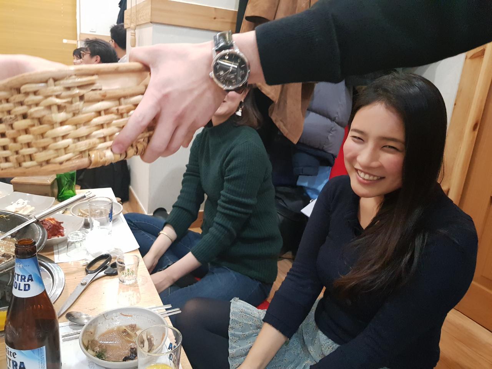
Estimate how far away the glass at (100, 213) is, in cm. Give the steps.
Opposite edges: (104, 197), (104, 232)
Actual size ≈ 10.7 cm
Size in the image = 232 - 197 = 35 px
Focal length ≈ 370 px
Distance = focal length * actual size / size in the image = 370 * 10.7 / 35 = 113.1 cm
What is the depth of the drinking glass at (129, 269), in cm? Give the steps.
Opposite edges: (127, 253), (127, 285)
Actual size ≈ 7.3 cm
Size in the image = 285 - 253 = 32 px
Distance = focal length * actual size / size in the image = 370 * 7.3 / 32 = 84.4 cm
